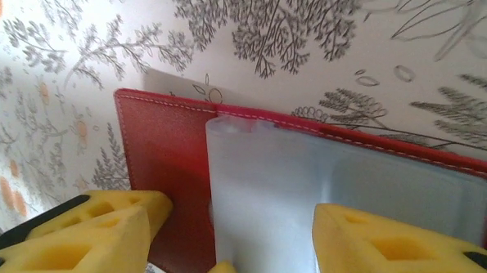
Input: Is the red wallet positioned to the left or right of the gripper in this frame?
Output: Left.
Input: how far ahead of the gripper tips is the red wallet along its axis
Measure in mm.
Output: Approx. 67 mm.
